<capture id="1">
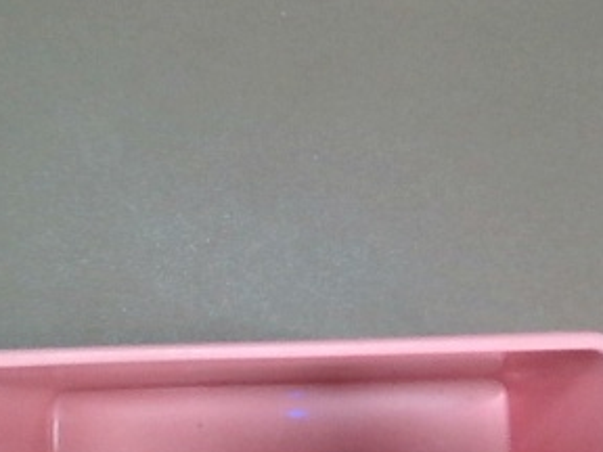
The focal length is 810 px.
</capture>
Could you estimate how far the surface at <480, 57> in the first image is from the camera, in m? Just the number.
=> 0.238
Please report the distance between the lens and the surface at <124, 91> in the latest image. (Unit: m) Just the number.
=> 0.238
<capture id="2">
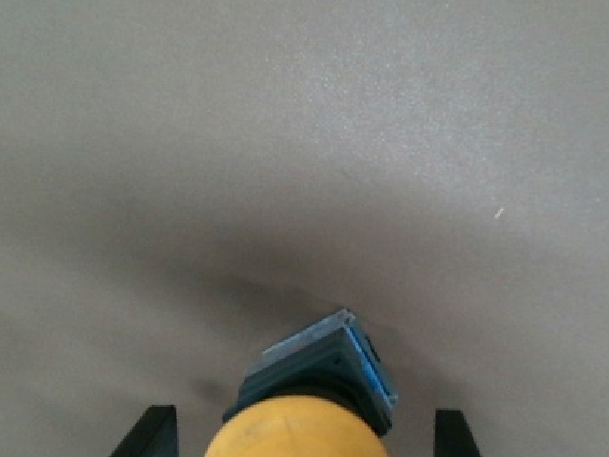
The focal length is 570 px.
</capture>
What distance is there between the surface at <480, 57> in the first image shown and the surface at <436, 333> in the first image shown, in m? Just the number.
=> 0.080
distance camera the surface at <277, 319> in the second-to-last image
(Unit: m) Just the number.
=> 0.226
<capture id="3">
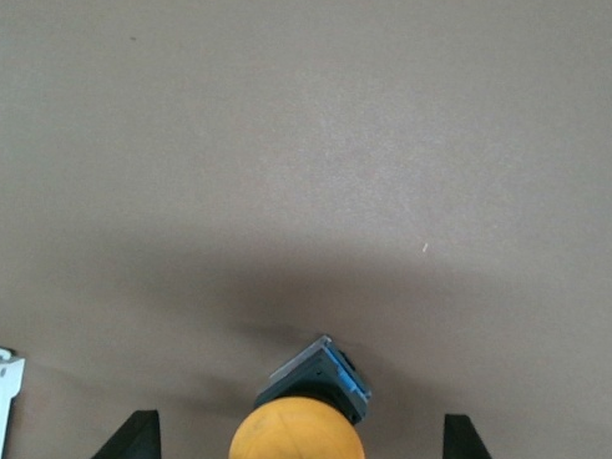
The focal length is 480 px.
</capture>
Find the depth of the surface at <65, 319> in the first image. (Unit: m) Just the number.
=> 0.227
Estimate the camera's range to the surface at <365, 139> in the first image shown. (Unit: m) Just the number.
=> 0.234
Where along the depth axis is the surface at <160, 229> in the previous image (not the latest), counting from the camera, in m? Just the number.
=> 0.186
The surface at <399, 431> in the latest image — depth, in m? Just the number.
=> 0.206
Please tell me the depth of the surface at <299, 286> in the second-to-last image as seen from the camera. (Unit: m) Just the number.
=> 0.184
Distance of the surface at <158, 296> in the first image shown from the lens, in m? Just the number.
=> 0.228
